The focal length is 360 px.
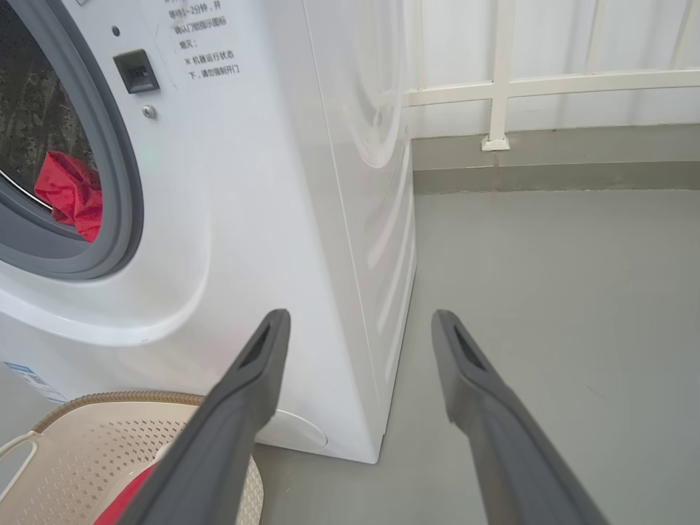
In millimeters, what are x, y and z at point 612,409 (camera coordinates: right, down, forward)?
(350, 196, 457)

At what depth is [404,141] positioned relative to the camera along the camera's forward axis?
0.550m

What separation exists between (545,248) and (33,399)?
105.3 cm

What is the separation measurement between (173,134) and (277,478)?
0.427m

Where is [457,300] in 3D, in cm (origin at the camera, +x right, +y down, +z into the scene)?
(20.0, 7.1, 66.7)

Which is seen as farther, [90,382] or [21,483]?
[90,382]

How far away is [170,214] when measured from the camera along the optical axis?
10.79 inches

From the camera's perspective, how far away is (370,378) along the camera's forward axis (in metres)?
0.372

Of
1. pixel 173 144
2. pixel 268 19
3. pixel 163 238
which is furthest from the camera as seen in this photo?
pixel 163 238

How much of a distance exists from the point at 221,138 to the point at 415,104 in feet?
3.222

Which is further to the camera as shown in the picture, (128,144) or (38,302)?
(38,302)

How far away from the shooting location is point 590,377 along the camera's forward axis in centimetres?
50.0

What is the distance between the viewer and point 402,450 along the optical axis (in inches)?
17.98

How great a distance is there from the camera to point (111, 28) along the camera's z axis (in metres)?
0.202

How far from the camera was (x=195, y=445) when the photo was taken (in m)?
0.063

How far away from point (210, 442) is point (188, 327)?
0.292m

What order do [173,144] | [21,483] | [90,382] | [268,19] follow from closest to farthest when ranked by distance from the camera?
[268,19] < [173,144] < [21,483] < [90,382]

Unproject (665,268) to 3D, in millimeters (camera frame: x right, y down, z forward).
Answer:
(586, 11, 652)

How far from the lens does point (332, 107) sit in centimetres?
24.7

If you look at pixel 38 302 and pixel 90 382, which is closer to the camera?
pixel 38 302

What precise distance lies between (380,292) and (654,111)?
1.120 meters

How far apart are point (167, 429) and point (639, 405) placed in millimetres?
629

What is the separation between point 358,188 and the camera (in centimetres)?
31.2
